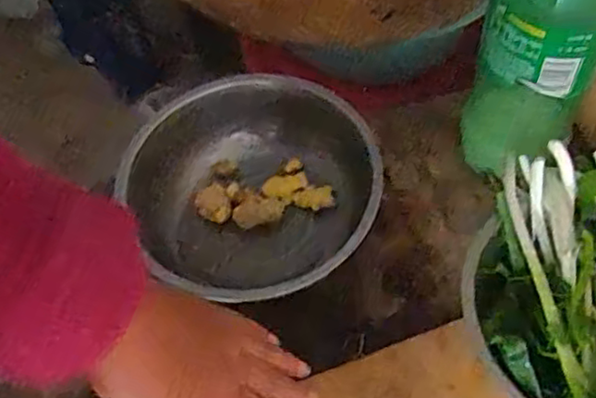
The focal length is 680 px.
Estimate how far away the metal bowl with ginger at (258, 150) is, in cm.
63.4
